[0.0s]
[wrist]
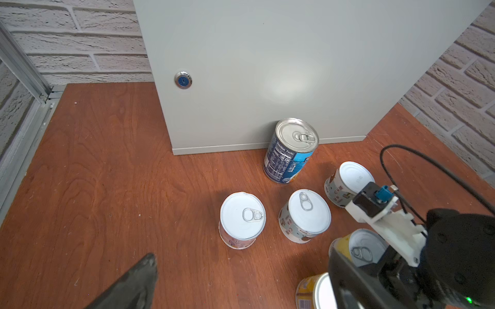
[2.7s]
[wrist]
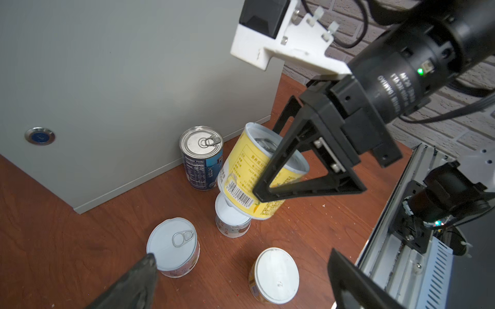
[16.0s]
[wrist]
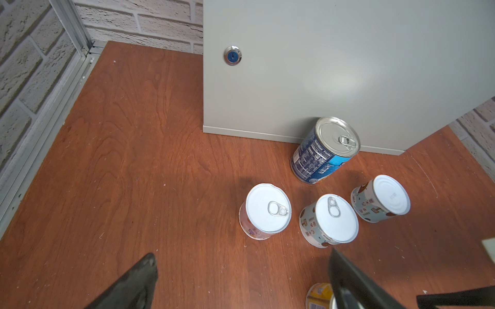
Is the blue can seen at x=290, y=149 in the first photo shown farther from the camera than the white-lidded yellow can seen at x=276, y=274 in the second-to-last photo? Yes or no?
yes

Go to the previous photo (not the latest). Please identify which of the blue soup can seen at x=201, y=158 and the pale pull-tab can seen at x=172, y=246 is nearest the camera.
the pale pull-tab can

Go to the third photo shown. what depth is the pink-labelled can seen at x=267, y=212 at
27.2 centimeters

